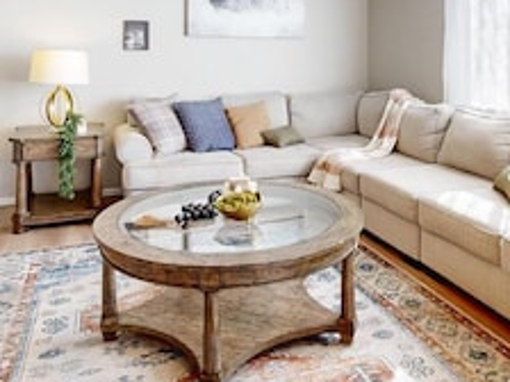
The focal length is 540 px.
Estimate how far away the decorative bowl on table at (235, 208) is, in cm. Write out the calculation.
Edge pixels: (215, 205), (260, 205)
Real span ≈ 19.7 cm
Span in pixels = 260 − 215 = 45 px
Depth = focal length × real span / span in pixels = 540 × 19.7 / 45 = 236.4 cm
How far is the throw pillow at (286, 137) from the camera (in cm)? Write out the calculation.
Edge pixels: (263, 141), (301, 133)
Real span ≈ 32.4 cm
Span in pixels = √((301 − 263)² + (141 − 133)²) = 39 px
Depth = focal length × real span / span in pixels = 540 × 32.4 / 39 = 448.6 cm
